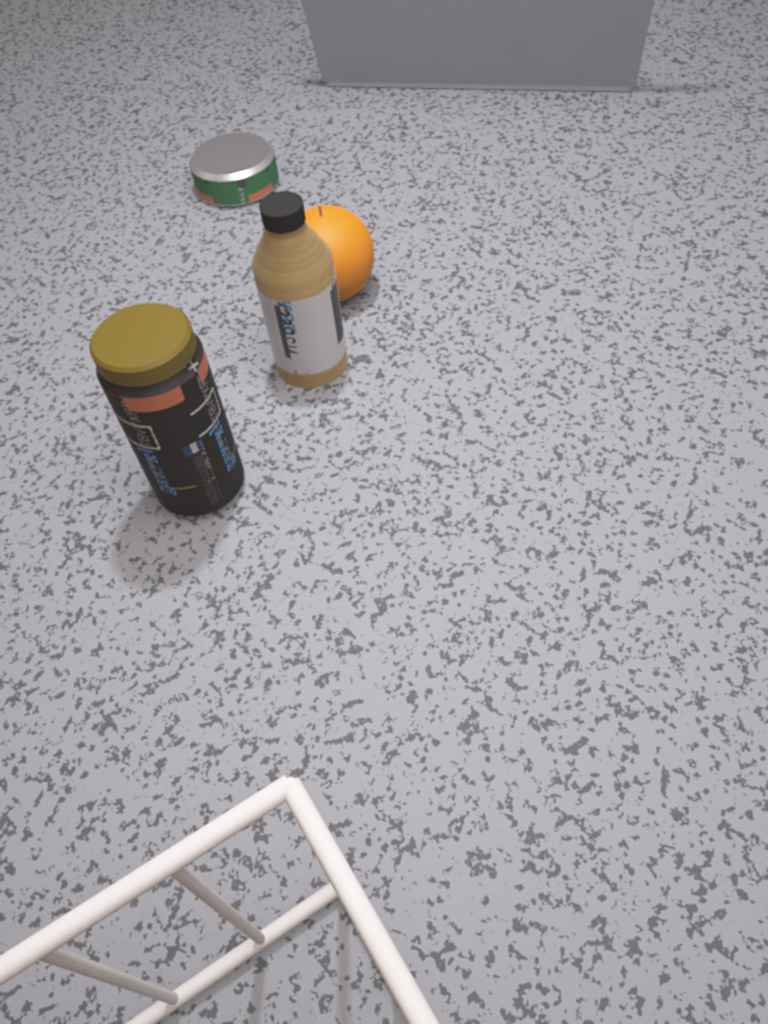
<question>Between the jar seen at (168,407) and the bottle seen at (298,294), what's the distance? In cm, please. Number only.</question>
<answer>14.2</answer>
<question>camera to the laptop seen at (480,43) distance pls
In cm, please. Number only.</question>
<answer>83.4</answer>
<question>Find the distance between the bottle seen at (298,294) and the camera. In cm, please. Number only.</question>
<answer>56.0</answer>
